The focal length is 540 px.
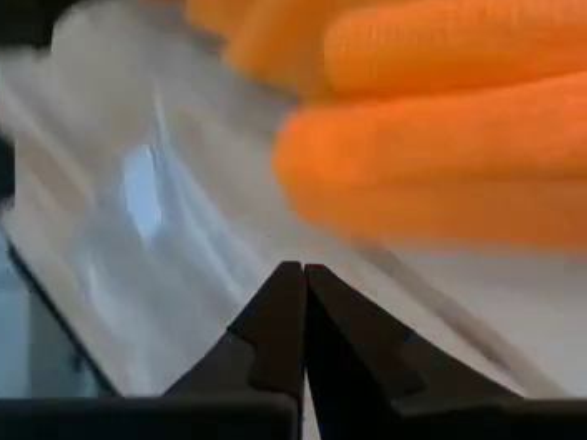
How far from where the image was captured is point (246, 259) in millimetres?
237

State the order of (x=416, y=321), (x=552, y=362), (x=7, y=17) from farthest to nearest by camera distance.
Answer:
(x=416, y=321)
(x=552, y=362)
(x=7, y=17)

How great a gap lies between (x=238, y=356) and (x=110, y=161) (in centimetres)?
25.0

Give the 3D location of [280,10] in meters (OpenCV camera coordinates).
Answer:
(-0.005, -0.071, 0.179)

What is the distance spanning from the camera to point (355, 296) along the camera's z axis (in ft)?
0.296

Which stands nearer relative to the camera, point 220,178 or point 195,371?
point 195,371

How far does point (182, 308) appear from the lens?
0.282 m

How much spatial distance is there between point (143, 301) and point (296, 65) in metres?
0.183

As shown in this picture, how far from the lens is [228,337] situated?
0.073 m

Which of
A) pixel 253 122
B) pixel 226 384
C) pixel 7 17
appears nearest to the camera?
pixel 226 384

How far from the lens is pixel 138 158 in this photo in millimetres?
261

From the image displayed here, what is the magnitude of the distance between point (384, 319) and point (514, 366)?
0.348 ft

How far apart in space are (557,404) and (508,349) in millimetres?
140

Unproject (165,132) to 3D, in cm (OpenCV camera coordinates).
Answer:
(-6.1, -4.2, 25.1)

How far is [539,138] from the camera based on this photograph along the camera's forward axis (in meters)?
0.119

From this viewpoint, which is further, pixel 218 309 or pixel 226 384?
pixel 218 309

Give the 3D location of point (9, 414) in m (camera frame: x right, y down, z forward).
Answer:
(-0.019, 0.013, 0.034)

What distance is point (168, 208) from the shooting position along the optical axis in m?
0.266

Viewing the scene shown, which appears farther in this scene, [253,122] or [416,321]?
[253,122]

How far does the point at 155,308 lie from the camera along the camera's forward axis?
0.992ft

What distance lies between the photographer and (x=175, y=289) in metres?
0.282

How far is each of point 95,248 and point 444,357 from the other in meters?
0.301
